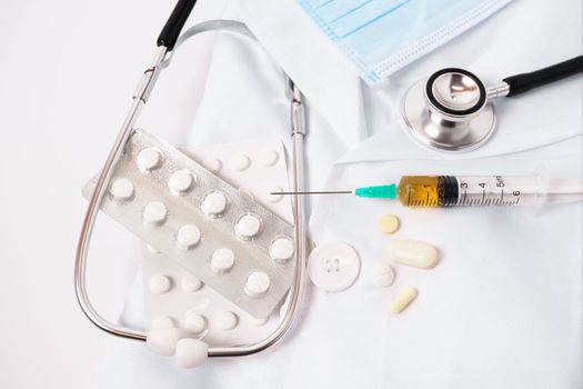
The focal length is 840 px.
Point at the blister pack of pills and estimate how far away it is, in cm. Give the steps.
Position in the image: (201, 223)
Endpoints: (119, 161), (288, 288)
Apparent span = sqrt((288 - 119)^2 + (288 - 161)^2) = 211 px
Physical span ≈ 10.0 cm
Depth = focal length * physical span / apparent span = 840 * 10.0 / 211 = 39.8 cm
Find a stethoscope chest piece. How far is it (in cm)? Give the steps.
Position in the image: (449, 111)
Endpoints: (403, 102), (495, 120)
Apparent span = sqrt((495 - 403)^2 + (120 - 102)^2) = 94 px
Physical span ≈ 4.4 cm
Depth = focal length * physical span / apparent span = 840 * 4.4 / 94 = 39.3 cm
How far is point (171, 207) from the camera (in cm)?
40.3
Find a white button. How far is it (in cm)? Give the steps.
Position in the image: (333, 267)
Endpoints: (308, 270), (359, 262)
Apparent span = sqrt((359 - 308)^2 + (270 - 262)^2) = 52 px
Physical span ≈ 2.3 cm
Depth = focal length * physical span / apparent span = 840 * 2.3 / 52 = 37.2 cm
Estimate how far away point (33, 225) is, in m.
0.449
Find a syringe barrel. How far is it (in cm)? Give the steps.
Position in the image: (470, 190)
Endpoints: (398, 190), (545, 190)
Apparent span = 545 - 398 = 147 px
Physical span ≈ 6.6 cm
Depth = focal length * physical span / apparent span = 840 * 6.6 / 147 = 37.7 cm
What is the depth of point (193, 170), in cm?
40.9
